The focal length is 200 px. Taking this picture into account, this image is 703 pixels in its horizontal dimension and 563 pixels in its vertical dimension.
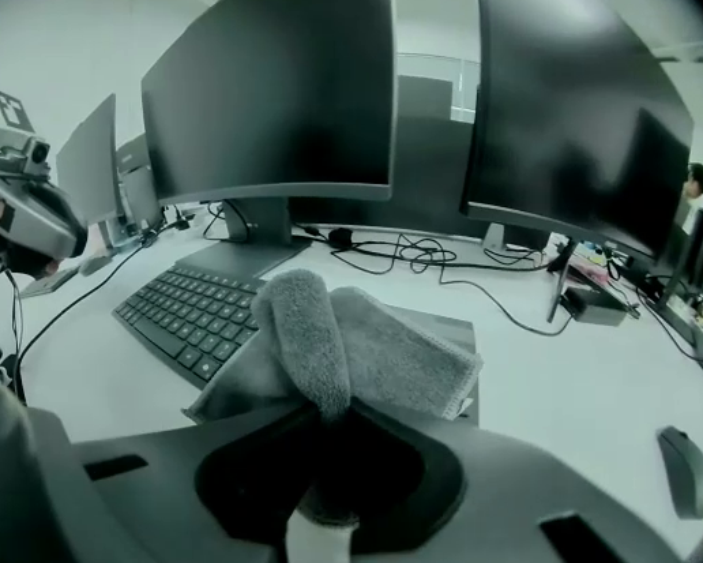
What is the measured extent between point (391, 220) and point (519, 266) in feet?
0.95

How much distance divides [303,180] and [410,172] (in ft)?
0.93

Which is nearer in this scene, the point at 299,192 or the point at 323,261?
the point at 299,192

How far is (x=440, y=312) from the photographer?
8.94 inches

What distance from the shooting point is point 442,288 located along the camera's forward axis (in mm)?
274

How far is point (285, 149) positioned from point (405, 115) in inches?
11.50

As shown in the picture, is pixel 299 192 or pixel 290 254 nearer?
pixel 299 192

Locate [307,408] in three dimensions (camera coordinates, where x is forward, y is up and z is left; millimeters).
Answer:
(84, -59, 20)

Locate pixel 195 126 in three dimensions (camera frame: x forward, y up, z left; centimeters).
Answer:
(24.0, 26.0, 24.5)

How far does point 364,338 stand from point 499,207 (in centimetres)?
21.7

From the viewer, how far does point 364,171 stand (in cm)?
20.2

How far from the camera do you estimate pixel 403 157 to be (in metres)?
0.40

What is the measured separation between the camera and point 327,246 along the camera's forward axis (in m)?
0.40

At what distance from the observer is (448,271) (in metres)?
0.32

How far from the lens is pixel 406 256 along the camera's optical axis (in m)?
0.36

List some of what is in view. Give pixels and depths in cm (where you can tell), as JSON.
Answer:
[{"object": "cloth", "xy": [354, 338], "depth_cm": 10.5}, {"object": "desk", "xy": [552, 386]}, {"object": "mouse", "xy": [685, 470]}]

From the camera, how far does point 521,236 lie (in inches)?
16.49

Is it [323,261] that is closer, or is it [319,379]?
[319,379]
